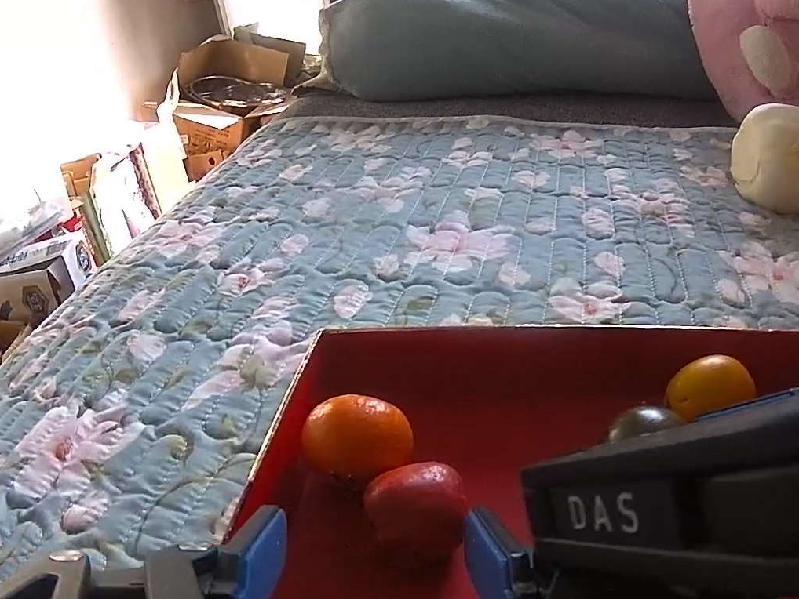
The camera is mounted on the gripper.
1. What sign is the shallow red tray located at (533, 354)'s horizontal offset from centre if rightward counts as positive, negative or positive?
positive
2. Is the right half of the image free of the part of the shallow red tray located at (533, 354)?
no
